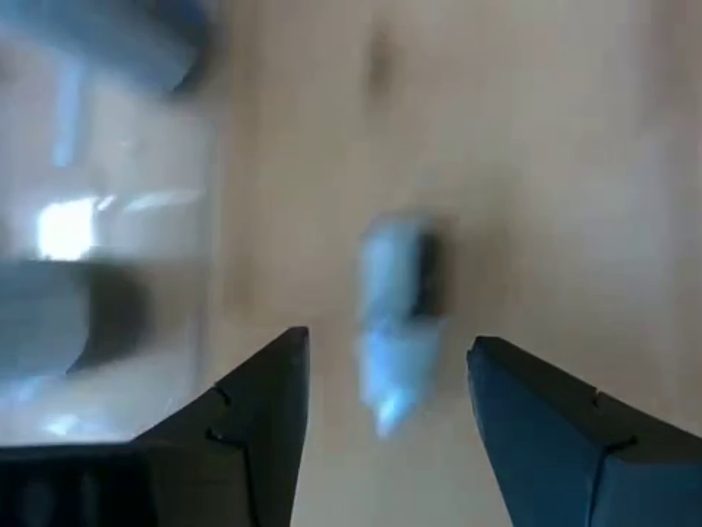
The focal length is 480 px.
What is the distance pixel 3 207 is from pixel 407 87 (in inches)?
5.69

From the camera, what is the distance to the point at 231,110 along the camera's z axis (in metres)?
0.137

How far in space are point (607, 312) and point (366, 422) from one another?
0.211ft

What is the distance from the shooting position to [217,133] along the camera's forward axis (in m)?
0.138

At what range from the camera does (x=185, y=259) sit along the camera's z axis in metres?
0.141

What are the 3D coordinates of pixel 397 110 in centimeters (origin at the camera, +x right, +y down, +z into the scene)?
(1.2, -3.9, 12.2)

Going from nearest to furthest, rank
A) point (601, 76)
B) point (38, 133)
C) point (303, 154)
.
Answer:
point (601, 76) → point (303, 154) → point (38, 133)

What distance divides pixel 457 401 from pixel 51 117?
157 millimetres

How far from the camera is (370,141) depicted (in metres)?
0.124

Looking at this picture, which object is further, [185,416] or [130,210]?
[130,210]

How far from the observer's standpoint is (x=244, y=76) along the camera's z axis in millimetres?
136

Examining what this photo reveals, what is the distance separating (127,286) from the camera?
0.147 metres

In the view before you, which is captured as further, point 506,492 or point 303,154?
point 303,154

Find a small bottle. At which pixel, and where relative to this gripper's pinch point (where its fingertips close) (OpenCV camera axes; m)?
(394, 316), offset (0.001, -0.007, 0.008)

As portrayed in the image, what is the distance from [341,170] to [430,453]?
76 mm

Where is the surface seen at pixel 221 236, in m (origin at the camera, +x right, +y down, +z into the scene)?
(-0.038, -0.008, 0.137)

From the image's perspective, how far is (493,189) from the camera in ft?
0.376

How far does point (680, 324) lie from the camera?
10.2 centimetres
